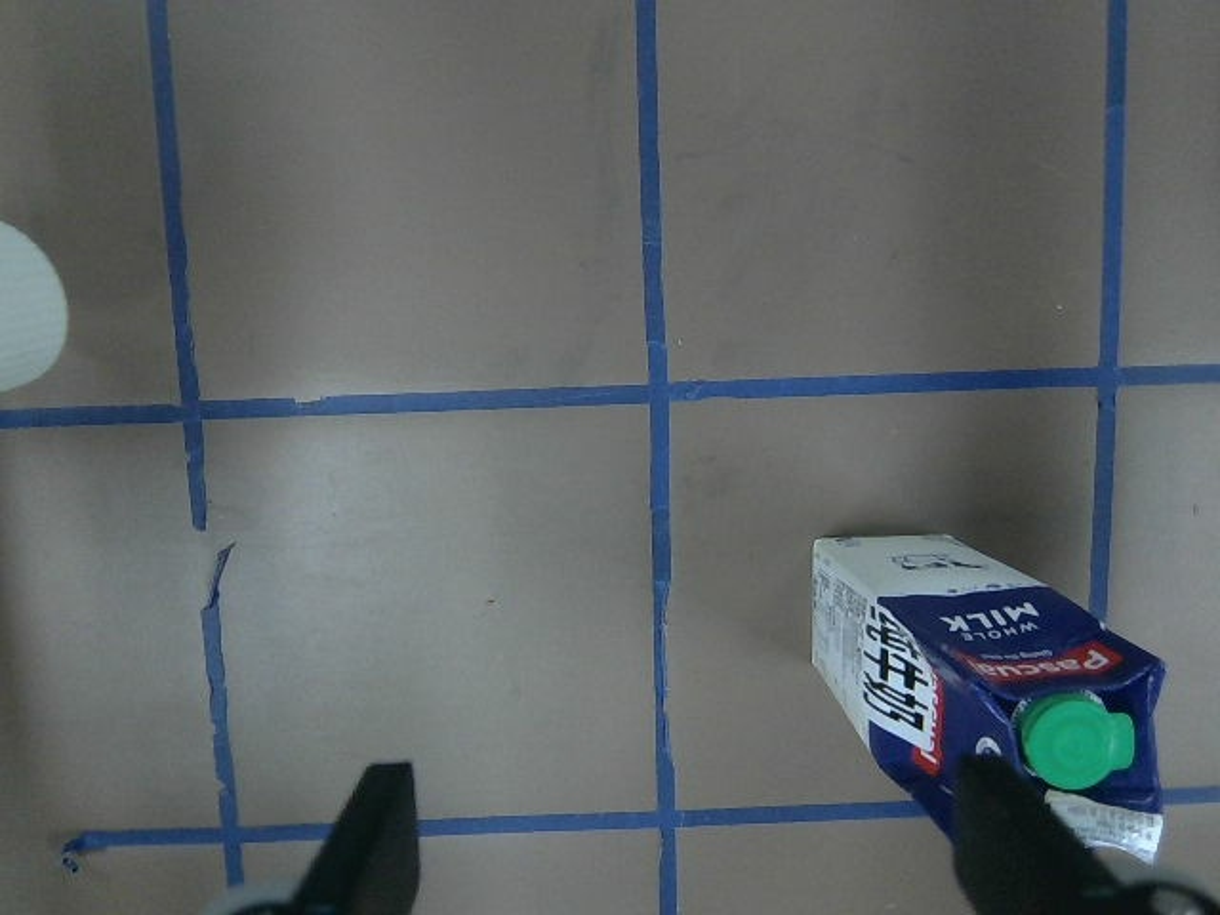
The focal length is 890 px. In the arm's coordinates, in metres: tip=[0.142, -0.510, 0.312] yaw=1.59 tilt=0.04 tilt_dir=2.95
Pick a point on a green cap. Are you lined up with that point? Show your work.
Green cap: at (1077, 742)
Spot straight below the gripper: (633, 524)
Error right in the image ≈ 0.140 m
Error up in the image ≈ -0.047 m
Image right, in the arm's axes = (cos(yaw), sin(yaw)) = (cos(1.59), sin(1.59)) = (-0.019, 1.000)
Image up, in the arm's axes = (-sin(yaw), cos(yaw)) = (-1.000, -0.019)
Move = error right × image right + error up × image up = 0.140 × (-0.019, 1.000) + (-0.047) × (-1.000, -0.019) = (0.044, 0.141) m
Goal = tip + move = (0.142, -0.510) + (0.044, 0.141) = (0.186, -0.369) m
Length of the move = √(0.044² + 0.141²) = 0.148 m
Lined up (within 0.02 m)? 0.148 ≥ 0.02, so no
